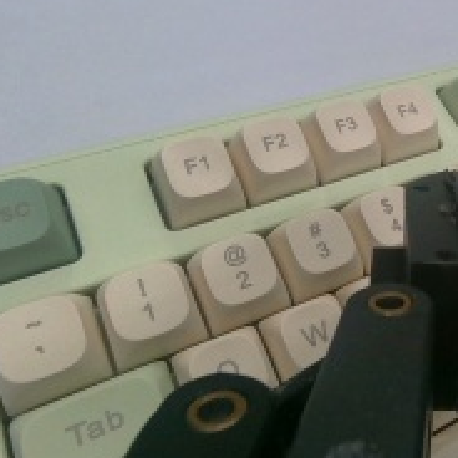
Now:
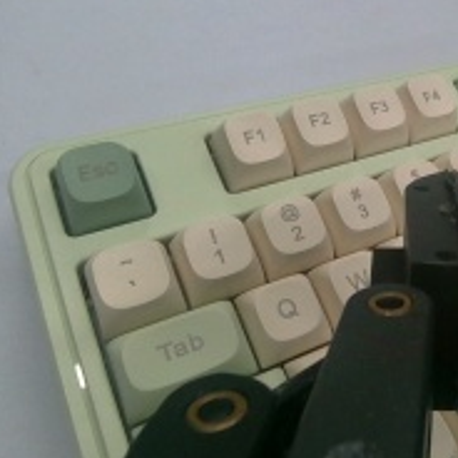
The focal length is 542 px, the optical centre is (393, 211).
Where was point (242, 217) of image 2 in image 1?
[181, 261]
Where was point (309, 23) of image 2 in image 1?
[283, 24]
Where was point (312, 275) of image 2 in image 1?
[262, 327]
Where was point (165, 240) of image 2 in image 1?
[89, 291]
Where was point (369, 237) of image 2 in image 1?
[331, 280]
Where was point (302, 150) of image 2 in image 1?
[254, 178]
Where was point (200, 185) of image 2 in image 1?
[135, 222]
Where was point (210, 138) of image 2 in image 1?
[149, 165]
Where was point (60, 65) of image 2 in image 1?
[1, 78]
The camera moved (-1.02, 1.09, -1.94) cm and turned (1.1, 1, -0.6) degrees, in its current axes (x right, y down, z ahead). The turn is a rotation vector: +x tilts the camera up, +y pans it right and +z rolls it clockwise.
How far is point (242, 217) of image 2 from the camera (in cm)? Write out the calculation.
Match in image 1: (181, 261)
Lens distortion: small
Without the rotation = (181, 261) rotated by (-1.1, -1, 0.6) degrees = (169, 270)
Disparity in x = 169 - 242 = -73 px
Pixels from centre = 169 - 393 = -224 px
Depth = (focal length · move right - pixels from centre · move ahead) / disparity = (542 · (-1.02) - (-224) · (-1.94)) / (-73) = (-552.84 - 434.56) / (-73) = -987.4 / (-73) = 13.5 cm
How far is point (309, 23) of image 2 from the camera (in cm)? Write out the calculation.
Match in image 1: (283, 24)
Lens distortion: small
Without the rotation = (283, 24) rotated by (-1.1, -1, 0.6) degrees = (276, 34)
Disparity in x = 276 - 309 = -33 px
Pixels from centre = 276 - 393 = -117 px
Depth = (focal length · move right - pixels from centre · move ahead) / disparity = (542 · (-1.02) - (-117) · (-1.94)) / (-33) = (-552.84 - 226.98) / (-33) = -779.82 / (-33) = 23.6 cm
